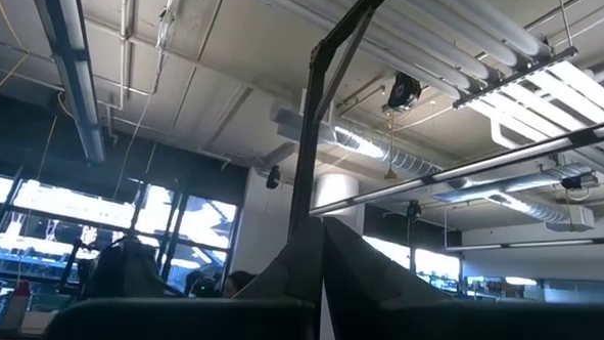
[request] Depth reading at the spot at pixel <564, 54>? No need to be exact. Use a full sentence.
[reply] Looking through the camera, the spot at pixel <564, 54> is about 197 cm away.
[request] How much extra distance from the camera does the spot at pixel <546, 264> have compared with the spot at pixel <323, 246>? No need to be exact. Use a full sentence.
[reply] Taking the spot at pixel <323, 246> as the reference, the spot at pixel <546, 264> is farther away by 464 cm.
[request] The spot at pixel <469, 80> — depth? No need to be exact. Use a full sentence.
[reply] The spot at pixel <469, 80> is at a depth of 233 cm.
[request] Order the spot at pixel <81, 111> and the spot at pixel <471, 207> by distance to the camera: which is closest? Use a full sentence.
[reply] Comparing how far the spot at pixel <81, 111> and the spot at pixel <471, 207> are from the camera, the nearer is the spot at pixel <81, 111>.
[request] how far away is the spot at pixel <242, 2> from the camera in this shot
No need to be exact. Use a full sentence.
[reply] The spot at pixel <242, 2> has a depth from the camera of 240 cm.
